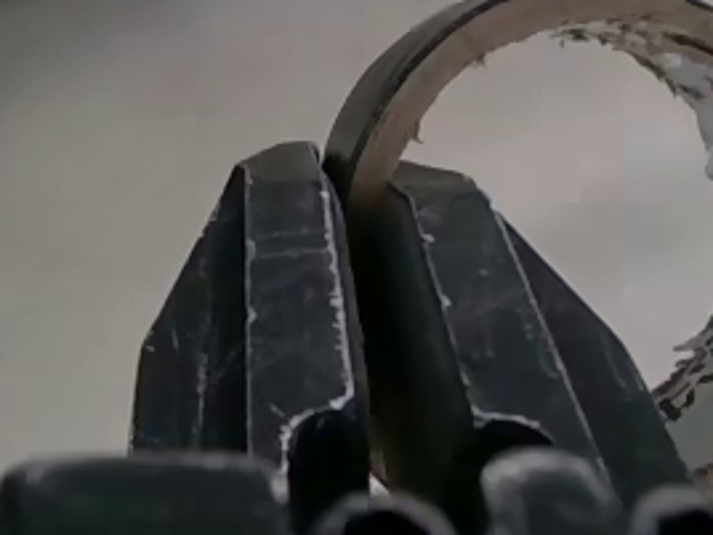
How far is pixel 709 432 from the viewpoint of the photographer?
107 millimetres

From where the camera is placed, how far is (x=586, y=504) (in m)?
0.065

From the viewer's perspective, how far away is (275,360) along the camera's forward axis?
0.067m

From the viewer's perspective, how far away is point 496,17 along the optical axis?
9.1 cm

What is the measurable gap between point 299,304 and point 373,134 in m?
0.023

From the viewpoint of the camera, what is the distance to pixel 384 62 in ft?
0.320

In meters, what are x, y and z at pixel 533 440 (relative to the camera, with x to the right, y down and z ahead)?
(0.011, 0.010, 0.066)

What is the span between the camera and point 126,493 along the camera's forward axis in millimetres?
59

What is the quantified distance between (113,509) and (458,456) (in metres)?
0.021

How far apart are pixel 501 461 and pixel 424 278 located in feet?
0.054

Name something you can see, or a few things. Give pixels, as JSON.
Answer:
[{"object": "thin grey tape roll", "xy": [682, 219]}]

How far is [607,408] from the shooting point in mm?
68

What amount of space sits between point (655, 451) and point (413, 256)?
0.075 feet

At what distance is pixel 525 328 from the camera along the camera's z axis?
0.072 metres

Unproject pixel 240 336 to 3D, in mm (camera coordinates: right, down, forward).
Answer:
(-8, 4, 70)
